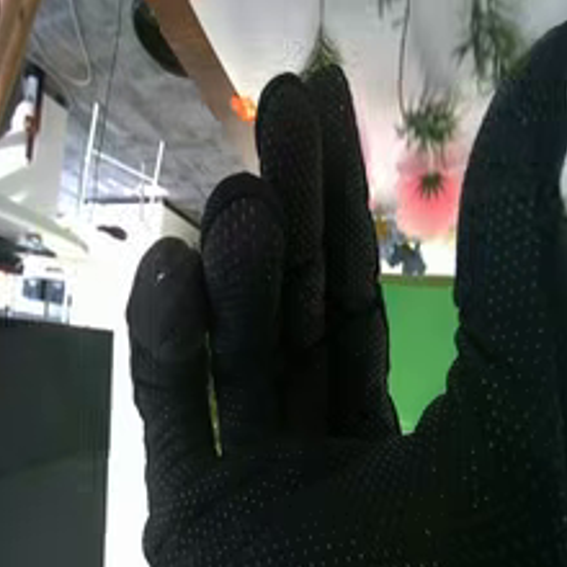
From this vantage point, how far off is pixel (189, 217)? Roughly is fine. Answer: ~331 cm.
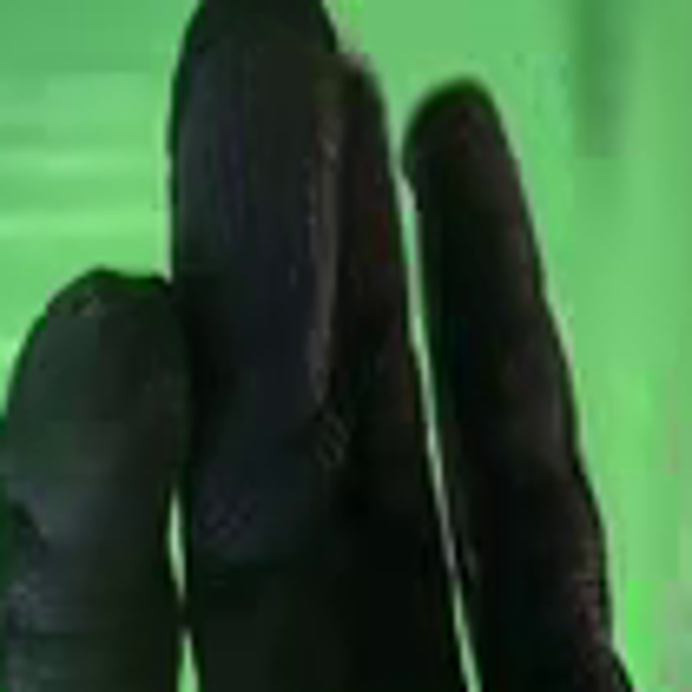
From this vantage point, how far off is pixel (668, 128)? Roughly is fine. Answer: ~121 cm.
